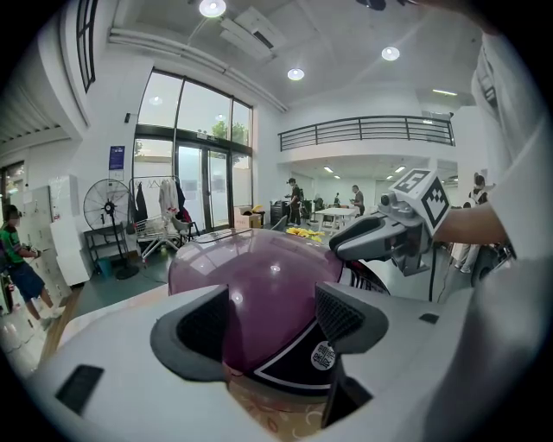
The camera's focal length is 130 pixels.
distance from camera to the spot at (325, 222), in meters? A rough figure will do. 5.0 metres
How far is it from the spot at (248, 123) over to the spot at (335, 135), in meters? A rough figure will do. 3.1 metres
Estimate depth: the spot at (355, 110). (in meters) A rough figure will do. 3.1 metres
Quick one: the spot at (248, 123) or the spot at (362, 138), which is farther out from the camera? the spot at (248, 123)
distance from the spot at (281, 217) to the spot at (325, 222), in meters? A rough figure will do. 1.9 metres
